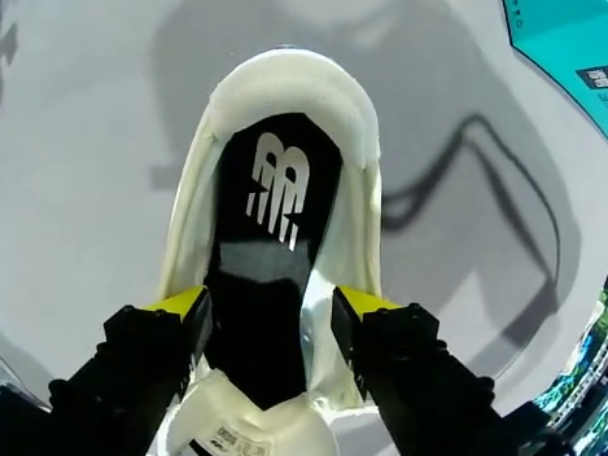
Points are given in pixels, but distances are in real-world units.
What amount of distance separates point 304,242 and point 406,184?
98mm

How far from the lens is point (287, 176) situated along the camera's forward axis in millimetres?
141

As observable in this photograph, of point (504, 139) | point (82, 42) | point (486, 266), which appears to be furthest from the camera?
point (486, 266)

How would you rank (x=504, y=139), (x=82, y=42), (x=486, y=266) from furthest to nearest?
(x=486, y=266), (x=504, y=139), (x=82, y=42)

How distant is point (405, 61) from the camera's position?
0.546 feet

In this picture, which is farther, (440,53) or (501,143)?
(501,143)

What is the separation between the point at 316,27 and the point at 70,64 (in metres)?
0.20

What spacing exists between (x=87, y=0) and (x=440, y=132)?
316mm

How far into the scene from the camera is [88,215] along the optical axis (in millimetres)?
165

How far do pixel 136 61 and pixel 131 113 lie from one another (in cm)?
3.9

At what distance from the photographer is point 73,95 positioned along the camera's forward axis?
0.14m

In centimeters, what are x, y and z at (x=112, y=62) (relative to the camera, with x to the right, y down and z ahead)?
(-13.9, -11.8, 13.7)

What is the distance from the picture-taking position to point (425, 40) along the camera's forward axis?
6.43 inches

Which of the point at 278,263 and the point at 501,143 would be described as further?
the point at 501,143

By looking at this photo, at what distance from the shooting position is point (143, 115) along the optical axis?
0.15 m

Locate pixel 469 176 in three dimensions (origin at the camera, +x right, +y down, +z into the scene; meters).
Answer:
(0.140, -0.037, 0.198)

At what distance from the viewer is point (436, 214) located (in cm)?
20.1

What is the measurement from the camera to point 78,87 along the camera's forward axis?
13.7cm

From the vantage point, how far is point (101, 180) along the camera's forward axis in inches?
6.31

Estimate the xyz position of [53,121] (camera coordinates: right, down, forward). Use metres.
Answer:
(-0.200, -0.079, 0.139)

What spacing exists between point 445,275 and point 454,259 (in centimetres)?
1.6

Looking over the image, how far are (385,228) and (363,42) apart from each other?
13.7cm

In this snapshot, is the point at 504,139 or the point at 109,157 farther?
the point at 504,139
